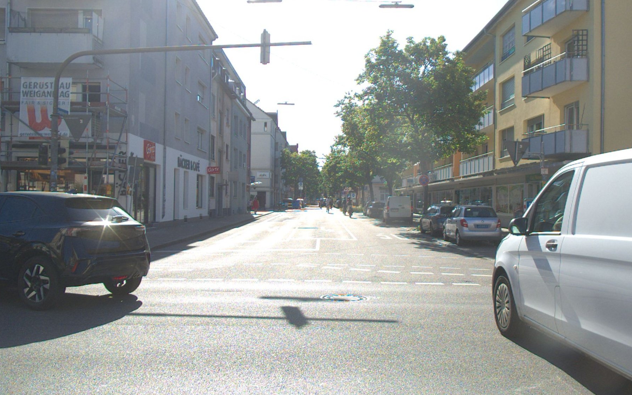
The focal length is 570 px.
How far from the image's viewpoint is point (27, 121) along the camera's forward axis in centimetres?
2016

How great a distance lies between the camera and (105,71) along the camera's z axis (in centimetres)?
2264

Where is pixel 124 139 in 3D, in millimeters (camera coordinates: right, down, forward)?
(-7633, -2209, 22613)

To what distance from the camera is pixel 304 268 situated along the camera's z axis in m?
12.9

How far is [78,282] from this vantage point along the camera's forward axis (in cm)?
721

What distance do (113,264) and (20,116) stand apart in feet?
49.7

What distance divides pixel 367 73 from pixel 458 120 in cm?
594

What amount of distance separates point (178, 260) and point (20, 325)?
864 centimetres

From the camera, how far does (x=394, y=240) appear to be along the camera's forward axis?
2306 cm

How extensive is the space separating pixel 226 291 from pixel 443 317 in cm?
379

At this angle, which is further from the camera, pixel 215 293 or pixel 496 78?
pixel 496 78

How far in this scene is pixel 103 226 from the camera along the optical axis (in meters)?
7.59

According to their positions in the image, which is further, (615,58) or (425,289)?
(615,58)

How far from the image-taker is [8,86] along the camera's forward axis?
22.5m

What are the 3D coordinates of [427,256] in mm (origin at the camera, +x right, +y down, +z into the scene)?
(3340, 1659, 16946)

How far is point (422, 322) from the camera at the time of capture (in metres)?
7.02

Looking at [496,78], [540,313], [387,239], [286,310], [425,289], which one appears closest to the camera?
[540,313]

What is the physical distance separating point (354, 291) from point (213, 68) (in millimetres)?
32053

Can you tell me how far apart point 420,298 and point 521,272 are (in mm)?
3086

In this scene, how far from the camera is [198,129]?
36568mm

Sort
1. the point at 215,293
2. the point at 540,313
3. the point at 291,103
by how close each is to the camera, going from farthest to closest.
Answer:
the point at 291,103, the point at 215,293, the point at 540,313

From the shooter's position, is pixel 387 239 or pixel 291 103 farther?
pixel 291 103

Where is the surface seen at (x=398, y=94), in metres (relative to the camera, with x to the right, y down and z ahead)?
(4.25, -5.06, 29.29)
